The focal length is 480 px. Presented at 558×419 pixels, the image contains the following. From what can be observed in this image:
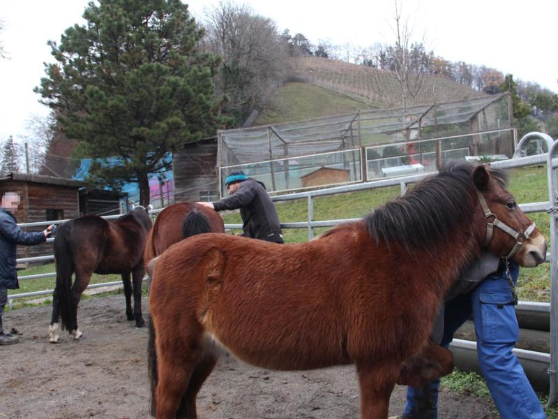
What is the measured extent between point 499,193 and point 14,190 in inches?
816

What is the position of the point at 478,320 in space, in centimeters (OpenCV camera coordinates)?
(114, 63, 264)

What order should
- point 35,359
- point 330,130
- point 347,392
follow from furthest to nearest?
point 330,130
point 35,359
point 347,392

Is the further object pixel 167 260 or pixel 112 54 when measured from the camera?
pixel 112 54

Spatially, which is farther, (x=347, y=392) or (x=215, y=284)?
(x=347, y=392)

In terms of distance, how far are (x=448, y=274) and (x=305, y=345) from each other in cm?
86

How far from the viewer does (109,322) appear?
7.75 metres

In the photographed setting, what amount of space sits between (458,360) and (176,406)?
2.26 meters

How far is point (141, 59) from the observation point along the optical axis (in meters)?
23.9

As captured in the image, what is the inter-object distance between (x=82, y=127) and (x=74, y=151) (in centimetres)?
714

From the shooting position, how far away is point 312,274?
8.50 feet

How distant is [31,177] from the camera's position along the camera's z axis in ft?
67.8

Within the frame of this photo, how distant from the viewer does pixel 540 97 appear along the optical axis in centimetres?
3590

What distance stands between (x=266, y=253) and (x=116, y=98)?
2084 cm

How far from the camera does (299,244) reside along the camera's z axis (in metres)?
2.86

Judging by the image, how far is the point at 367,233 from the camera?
2.67 m

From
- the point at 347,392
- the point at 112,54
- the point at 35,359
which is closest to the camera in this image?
the point at 347,392

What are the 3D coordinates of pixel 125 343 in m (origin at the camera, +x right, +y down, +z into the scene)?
(-1.99, 1.74, 6.38)

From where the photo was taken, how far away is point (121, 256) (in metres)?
7.48

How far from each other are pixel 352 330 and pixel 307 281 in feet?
1.15

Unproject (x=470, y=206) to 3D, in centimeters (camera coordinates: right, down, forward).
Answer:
(108, -2, 262)

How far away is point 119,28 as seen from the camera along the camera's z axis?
77.0ft

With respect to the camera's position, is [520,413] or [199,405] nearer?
[520,413]
